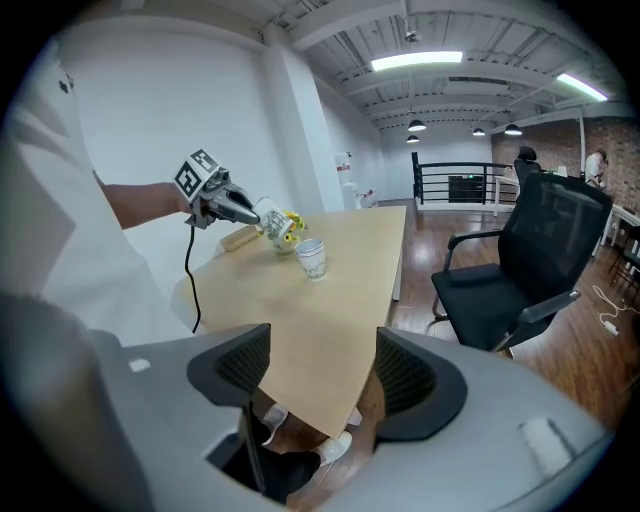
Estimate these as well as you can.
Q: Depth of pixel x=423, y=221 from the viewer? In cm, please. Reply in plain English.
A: That's 235 cm.
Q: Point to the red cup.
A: I can't see the red cup here.
